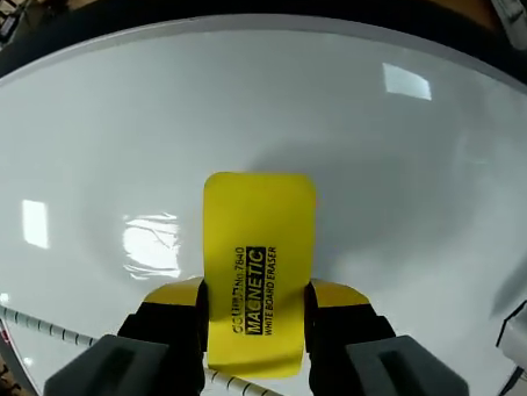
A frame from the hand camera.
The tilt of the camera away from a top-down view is 3 degrees.
